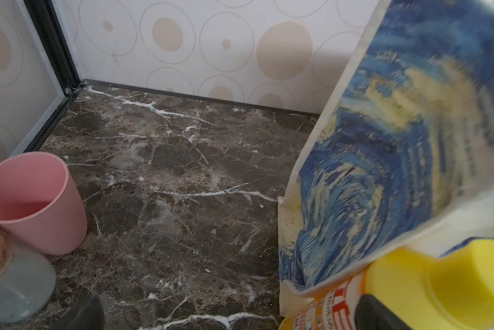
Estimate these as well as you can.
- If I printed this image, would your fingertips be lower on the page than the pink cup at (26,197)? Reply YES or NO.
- YES.
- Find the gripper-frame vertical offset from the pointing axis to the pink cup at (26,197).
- Down 0.070 m.
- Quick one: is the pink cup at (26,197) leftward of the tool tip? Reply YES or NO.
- YES.
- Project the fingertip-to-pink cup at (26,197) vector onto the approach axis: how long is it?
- About 0.176 m.
